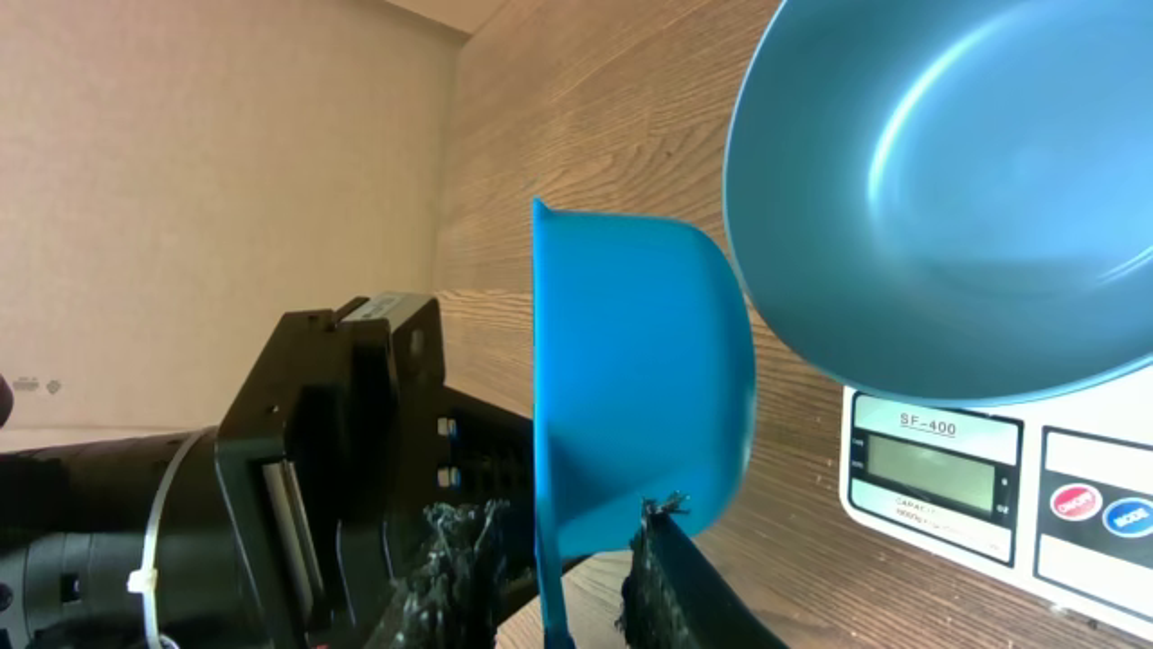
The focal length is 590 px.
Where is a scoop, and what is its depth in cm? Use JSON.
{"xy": [640, 388], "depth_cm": 10.6}
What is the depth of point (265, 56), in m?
0.72
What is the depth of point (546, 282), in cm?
11.3
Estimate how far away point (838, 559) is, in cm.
28.8
